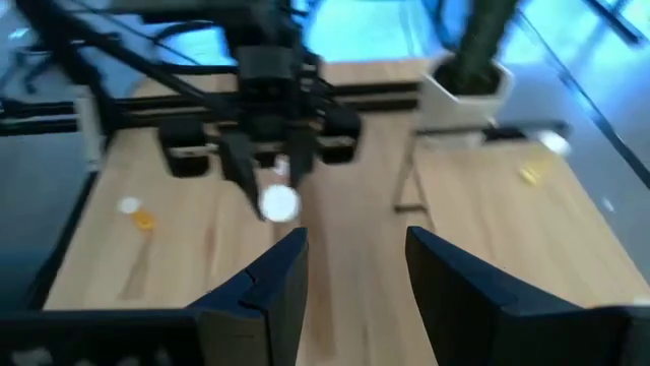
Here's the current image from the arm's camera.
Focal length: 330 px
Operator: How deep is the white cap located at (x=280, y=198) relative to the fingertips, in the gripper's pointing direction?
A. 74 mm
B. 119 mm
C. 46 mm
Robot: B
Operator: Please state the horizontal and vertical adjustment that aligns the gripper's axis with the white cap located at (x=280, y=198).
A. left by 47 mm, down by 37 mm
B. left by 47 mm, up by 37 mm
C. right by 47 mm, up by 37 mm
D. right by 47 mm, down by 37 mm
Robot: A
